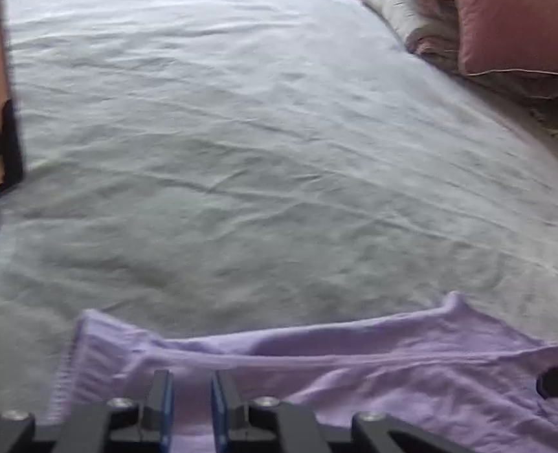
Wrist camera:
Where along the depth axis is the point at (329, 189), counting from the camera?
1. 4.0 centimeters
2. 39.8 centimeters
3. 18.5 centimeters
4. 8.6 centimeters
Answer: 2
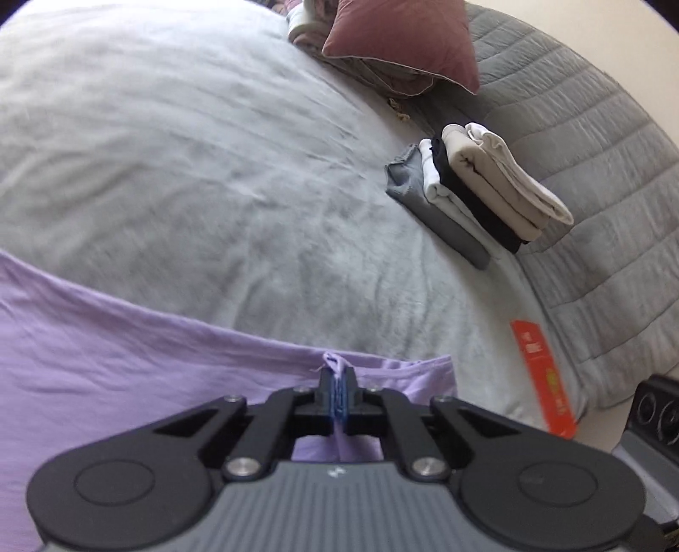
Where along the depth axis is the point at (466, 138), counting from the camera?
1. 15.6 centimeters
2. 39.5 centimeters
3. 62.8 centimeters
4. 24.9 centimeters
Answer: 2
